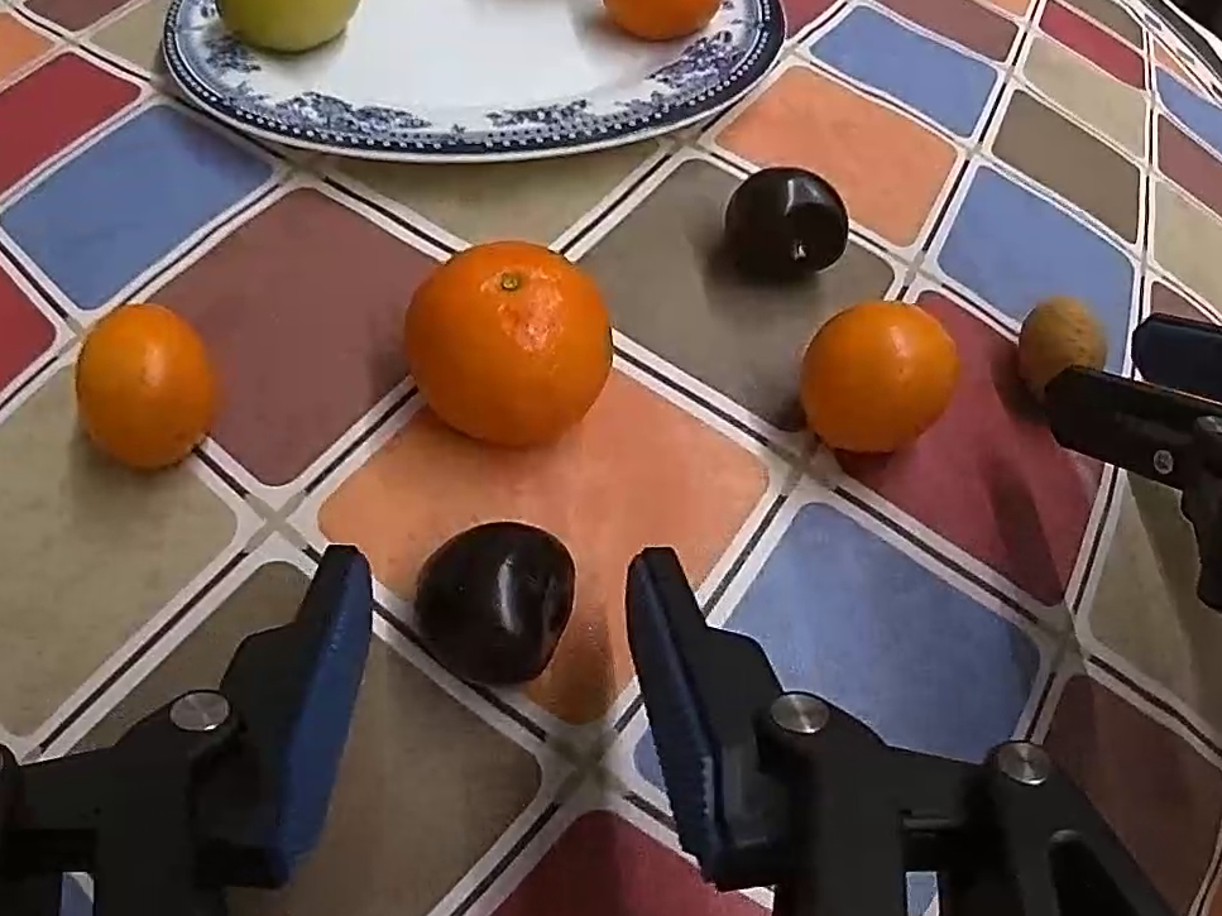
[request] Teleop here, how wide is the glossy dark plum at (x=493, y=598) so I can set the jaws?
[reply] 1.0 in
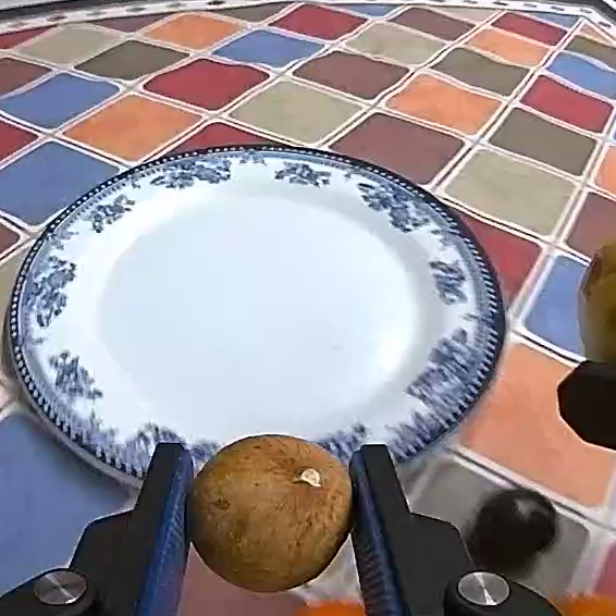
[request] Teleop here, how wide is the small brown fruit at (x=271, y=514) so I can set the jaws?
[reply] 1.0 in
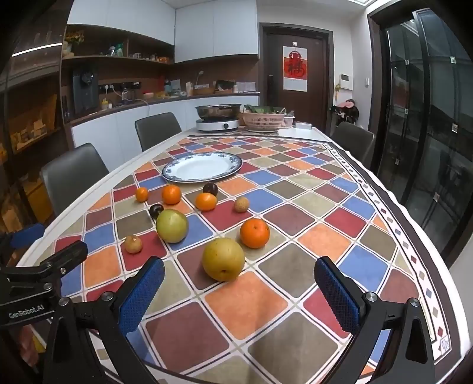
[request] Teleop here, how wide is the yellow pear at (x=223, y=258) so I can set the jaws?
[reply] 1.8 in
